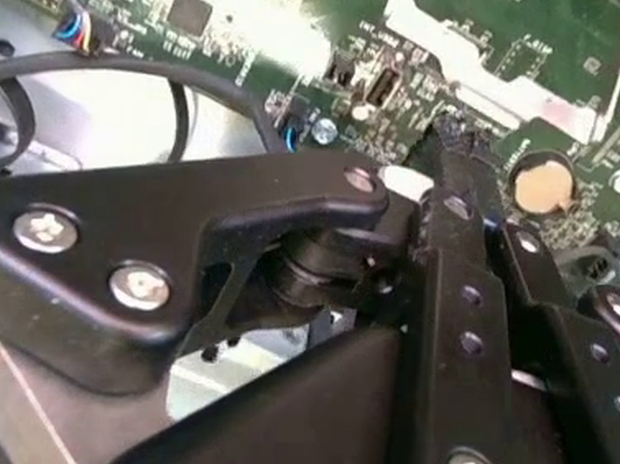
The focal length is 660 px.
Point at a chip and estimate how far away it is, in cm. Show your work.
Position in the image: (188, 15)
Opposite edges: (171, 5), (206, 23)
Span in the image = sqrt((206 - 171)^2 + (23 - 5)^2) = 39 px
Physical span ≈ 1.1 cm
Distance = focal length * physical span / span in the image = 660 * 1.1 / 39 = 18.6 cm
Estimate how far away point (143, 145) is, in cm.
22.7
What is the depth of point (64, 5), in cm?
18.8
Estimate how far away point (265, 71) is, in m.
0.200
